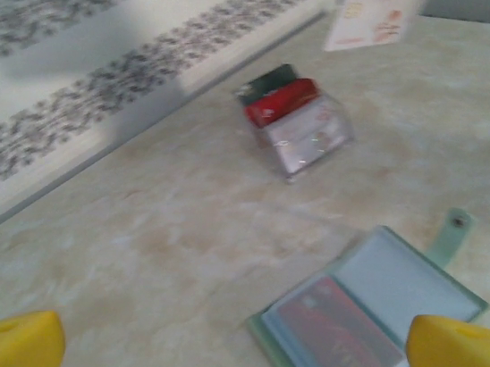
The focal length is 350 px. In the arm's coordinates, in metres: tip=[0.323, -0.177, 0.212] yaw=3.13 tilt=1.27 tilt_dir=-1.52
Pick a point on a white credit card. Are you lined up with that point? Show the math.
White credit card: at (370, 17)
Spot straight below the gripper: below the picture
Gap right in the picture ≈ 0.093 m
Gap up in the picture ≈ 0.211 m
Picture right, in the arm's axes = (cos(yaw), sin(yaw)) = (cos(3.13), sin(3.13)) = (-1.000, 0.012)
Picture up, in the arm's axes = (-sin(yaw), cos(yaw)) = (-0.012, -1.000)
Move = gap right × picture right + gap up × picture up = 0.093 × (-1.000, 0.012) + 0.211 × (-0.012, -1.000) = (-0.096, -0.210) m
Target = tip + move = (0.323, -0.177) + (-0.096, -0.210) = (0.227, -0.387) m
Distance to move = √((-0.096)² + (-0.210)²) = 0.231 m
Lined up (within 0.02 m)? 0.231 ≥ 0.02, so no
